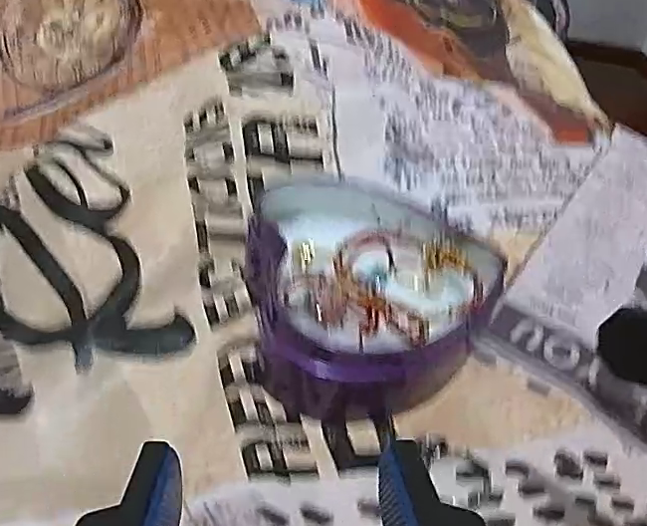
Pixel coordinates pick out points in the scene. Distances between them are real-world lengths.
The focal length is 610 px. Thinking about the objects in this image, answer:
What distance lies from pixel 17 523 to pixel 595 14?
2.201 m

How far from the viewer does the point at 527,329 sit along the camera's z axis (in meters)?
0.250

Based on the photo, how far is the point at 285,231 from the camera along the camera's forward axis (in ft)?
0.760

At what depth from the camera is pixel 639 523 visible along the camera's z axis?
0.179 meters

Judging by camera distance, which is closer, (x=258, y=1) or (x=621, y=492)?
(x=621, y=492)

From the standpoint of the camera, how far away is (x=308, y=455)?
0.603 ft

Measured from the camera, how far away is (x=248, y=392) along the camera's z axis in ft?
0.652

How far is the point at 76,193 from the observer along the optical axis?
0.909 feet

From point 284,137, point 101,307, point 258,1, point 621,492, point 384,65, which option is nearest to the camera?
point 621,492

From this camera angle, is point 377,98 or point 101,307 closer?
point 101,307

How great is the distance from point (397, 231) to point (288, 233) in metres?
0.046

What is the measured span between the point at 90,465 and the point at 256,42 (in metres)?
0.302

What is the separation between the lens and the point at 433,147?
0.326m

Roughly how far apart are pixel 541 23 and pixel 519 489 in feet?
2.179

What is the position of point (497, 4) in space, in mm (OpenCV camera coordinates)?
(210, -310, 668)

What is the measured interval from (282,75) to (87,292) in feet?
0.608

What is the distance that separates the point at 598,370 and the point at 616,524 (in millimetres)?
72

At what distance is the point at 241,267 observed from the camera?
0.839 ft

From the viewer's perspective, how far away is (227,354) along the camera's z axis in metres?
0.217

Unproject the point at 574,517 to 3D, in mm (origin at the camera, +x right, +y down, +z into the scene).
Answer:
(85, 82, 178)

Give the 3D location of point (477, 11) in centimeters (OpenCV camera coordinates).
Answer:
(18.1, -29.3, 65.5)

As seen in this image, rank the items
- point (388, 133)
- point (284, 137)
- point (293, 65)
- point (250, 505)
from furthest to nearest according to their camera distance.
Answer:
1. point (293, 65)
2. point (388, 133)
3. point (284, 137)
4. point (250, 505)
